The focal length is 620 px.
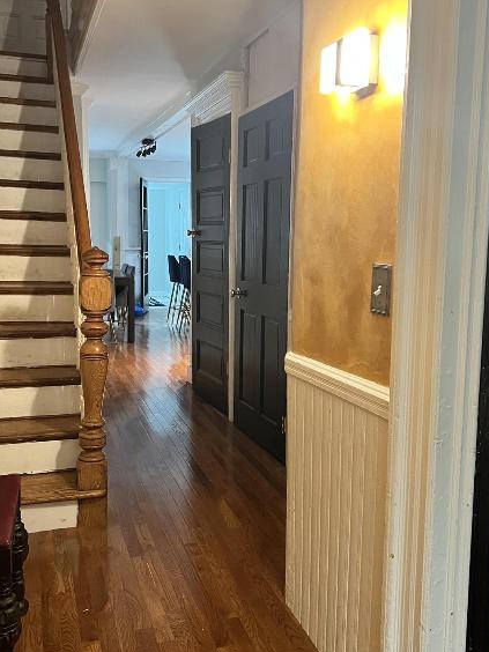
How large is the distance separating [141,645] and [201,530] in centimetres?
80

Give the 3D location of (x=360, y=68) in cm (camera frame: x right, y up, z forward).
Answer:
(28, 63, 151)

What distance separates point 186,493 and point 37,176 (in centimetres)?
227

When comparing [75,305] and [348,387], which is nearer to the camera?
[348,387]

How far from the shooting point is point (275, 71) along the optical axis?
3.53m

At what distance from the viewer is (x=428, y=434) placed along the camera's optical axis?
135 centimetres

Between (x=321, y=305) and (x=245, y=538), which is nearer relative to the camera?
(x=321, y=305)

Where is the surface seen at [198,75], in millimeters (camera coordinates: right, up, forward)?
(-356, 1924, 4689)

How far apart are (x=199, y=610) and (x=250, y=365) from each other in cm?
198

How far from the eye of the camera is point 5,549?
1562 millimetres

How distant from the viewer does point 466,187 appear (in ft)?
4.21

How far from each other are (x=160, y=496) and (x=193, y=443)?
800 mm

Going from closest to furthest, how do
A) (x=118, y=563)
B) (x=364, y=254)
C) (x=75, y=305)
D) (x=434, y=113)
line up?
(x=434, y=113)
(x=364, y=254)
(x=118, y=563)
(x=75, y=305)

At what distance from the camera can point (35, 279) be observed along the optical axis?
3.54m

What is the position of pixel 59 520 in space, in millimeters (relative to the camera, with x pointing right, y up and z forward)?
(-814, -855, 2698)

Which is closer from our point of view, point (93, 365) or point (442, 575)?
point (442, 575)

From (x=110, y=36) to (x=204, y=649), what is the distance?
3.35 metres

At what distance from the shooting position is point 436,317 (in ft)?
4.32

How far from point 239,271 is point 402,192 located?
2.79 metres

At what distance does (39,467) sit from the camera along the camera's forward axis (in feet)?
9.33

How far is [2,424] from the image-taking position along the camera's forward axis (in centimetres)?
290

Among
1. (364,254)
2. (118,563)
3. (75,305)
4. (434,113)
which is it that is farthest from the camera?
(75,305)

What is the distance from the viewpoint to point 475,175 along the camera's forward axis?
1282 millimetres
